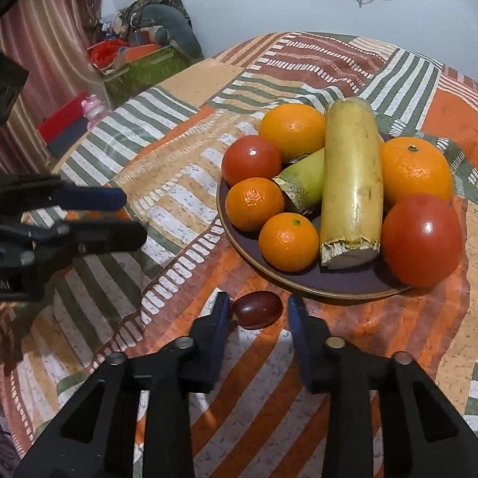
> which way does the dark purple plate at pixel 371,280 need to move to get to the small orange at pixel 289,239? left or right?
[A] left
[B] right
A
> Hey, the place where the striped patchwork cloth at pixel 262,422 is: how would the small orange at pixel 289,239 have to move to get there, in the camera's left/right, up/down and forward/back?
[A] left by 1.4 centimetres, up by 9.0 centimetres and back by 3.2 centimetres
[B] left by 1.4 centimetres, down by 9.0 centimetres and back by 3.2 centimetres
B
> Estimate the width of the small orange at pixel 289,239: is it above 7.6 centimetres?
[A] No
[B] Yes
A
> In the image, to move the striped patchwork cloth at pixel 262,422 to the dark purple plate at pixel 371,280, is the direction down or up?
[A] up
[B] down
A
